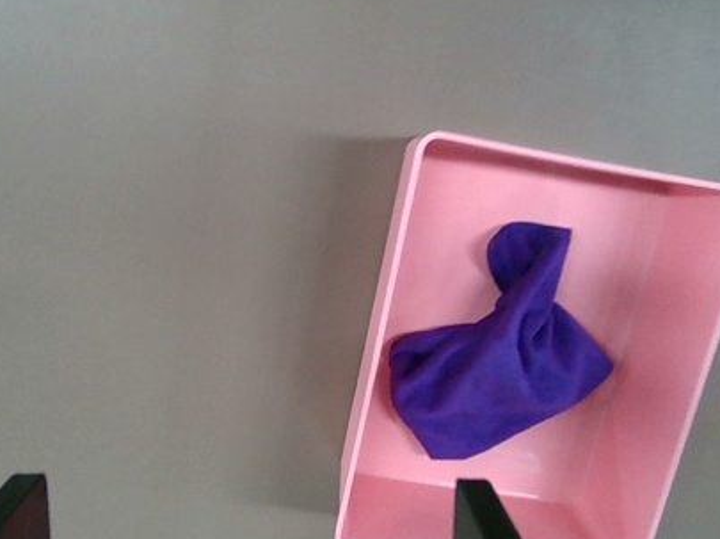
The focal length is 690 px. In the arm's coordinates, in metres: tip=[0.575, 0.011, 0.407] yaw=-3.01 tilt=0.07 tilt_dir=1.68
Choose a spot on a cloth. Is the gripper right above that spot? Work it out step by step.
Cloth: pixel (472, 383)
Going straight down, the gripper lands at: (287, 222)
Offset right in the picture ≈ 0.148 m
Offset up in the picture ≈ -0.127 m
Picture right, in the arm's axes = (cos(yaw), sin(yaw)) = (cos(-3.01), sin(-3.01)) = (-0.991, -0.131)
Picture up, in the arm's axes = (-sin(yaw), cos(yaw)) = (0.131, -0.991)
Move = offset right × picture right + offset up × picture up = 0.148 × (-0.991, -0.131) + (-0.127) × (0.131, -0.991) = (-0.163, 0.106) m
New position = tip + move = (0.575, 0.011) + (-0.163, 0.106) = (0.412, 0.117) m
Length of the move = √((-0.163)² + 0.106²) = 0.194 m
Lined up (within 0.02 m)? 0.194 ≥ 0.02, so no
